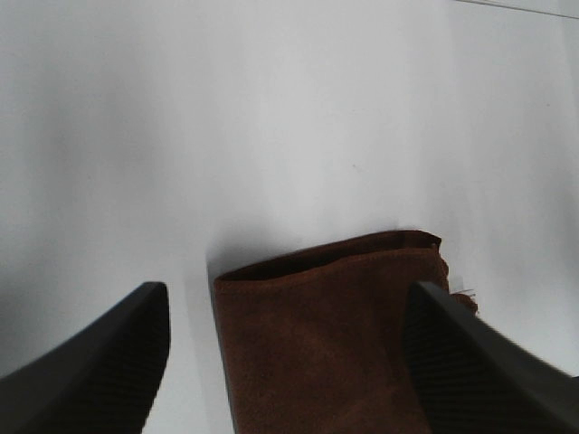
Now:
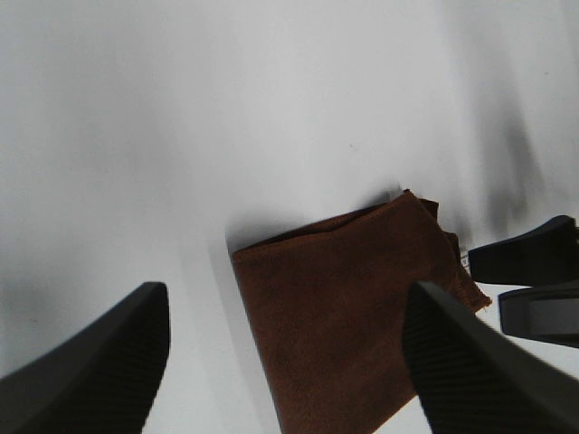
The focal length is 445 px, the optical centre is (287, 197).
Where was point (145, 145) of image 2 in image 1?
[129, 149]
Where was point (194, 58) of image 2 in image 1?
[190, 57]
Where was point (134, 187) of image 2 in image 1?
[113, 197]
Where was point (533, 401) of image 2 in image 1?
on the gripper
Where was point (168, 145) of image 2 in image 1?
[156, 151]
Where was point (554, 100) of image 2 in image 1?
[555, 130]
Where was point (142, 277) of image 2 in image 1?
[115, 298]
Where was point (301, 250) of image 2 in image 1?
[294, 275]
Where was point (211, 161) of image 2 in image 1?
[202, 172]
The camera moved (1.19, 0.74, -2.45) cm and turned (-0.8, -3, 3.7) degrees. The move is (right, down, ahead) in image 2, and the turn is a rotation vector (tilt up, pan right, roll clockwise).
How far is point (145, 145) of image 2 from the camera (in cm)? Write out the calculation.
Same point in image 1: (129, 149)
Lens distortion: small
Corrected for the turn = (129, 149) rotated by (0.8, 3, -3.7) degrees = (152, 153)
Parallax in y = 153 - 145 = 8 px, too small to triangulate
Depth by eye: about 25.9 cm
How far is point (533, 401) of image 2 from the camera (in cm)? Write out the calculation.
Same point in image 1: it moves with the camera, so can't triangulate
Depth by eye: about 6.7 cm
